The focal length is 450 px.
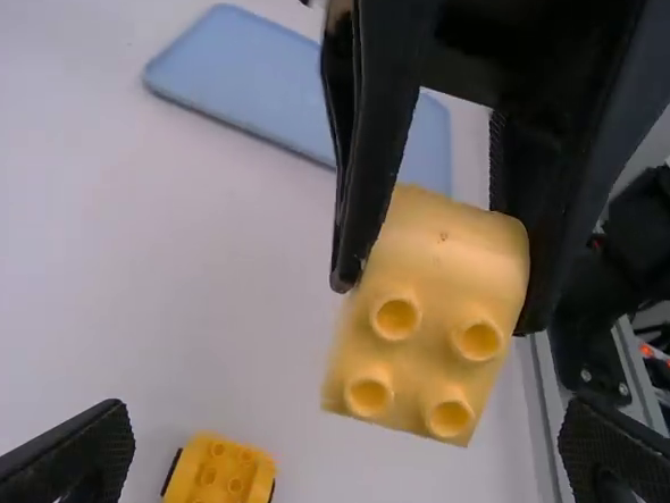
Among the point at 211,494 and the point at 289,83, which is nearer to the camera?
the point at 211,494

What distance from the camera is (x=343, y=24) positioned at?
4.35 inches

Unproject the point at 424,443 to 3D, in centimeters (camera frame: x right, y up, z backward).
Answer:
(7.0, -15.0, -34.0)

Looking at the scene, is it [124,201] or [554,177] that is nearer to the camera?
[554,177]

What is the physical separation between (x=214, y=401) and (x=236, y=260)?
125mm

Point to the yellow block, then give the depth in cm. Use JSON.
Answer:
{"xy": [433, 313], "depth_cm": 8.0}

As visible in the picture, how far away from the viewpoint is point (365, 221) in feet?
0.258

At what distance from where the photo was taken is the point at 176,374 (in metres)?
0.306

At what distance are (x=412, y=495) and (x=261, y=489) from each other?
12.2 centimetres

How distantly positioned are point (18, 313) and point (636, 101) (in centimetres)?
34.7

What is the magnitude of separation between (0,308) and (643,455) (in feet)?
1.148

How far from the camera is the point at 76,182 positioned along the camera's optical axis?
37.7 centimetres

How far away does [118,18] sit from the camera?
551 mm

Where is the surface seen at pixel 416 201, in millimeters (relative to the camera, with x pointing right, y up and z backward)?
(16, 10, -86)

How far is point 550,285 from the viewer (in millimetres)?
82

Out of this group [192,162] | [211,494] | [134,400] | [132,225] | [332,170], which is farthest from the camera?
[332,170]

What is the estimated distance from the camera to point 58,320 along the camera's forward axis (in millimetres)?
301

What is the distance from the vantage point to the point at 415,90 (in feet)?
0.250
